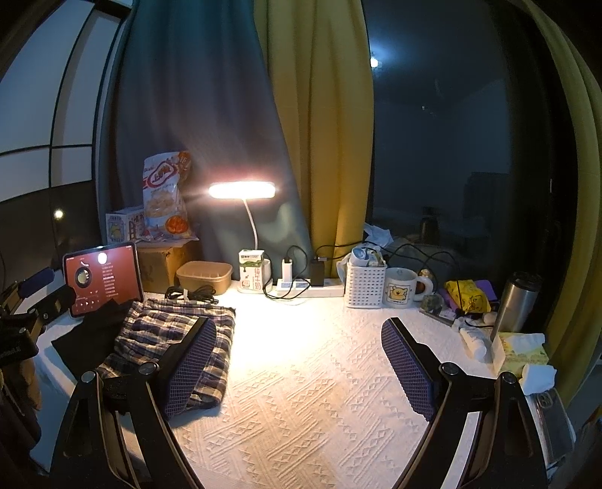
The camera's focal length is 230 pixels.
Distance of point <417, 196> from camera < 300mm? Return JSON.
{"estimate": false}
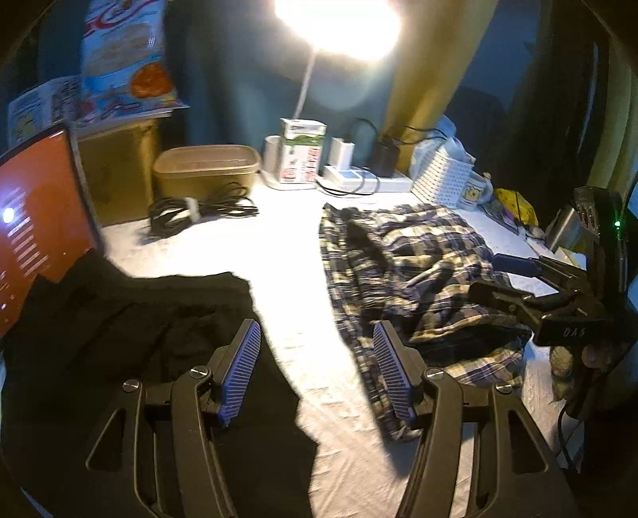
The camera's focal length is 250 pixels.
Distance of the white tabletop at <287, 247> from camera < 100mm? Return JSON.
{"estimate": false}
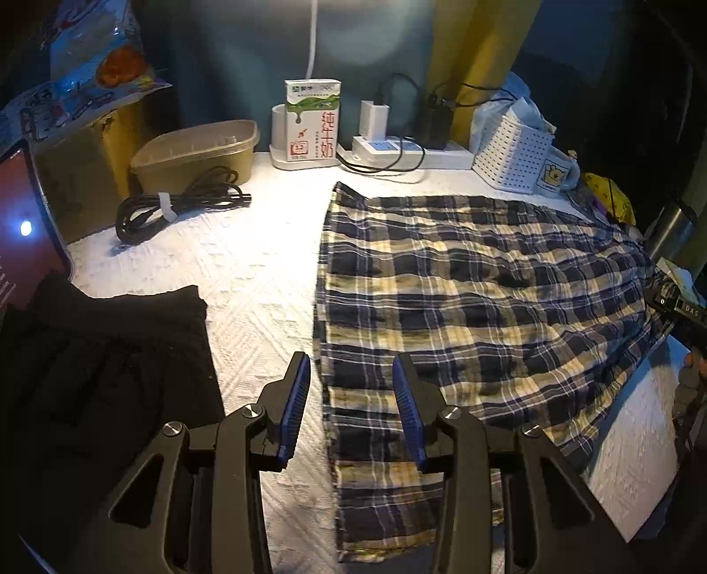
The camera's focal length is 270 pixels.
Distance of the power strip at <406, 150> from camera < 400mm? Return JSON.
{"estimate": true}
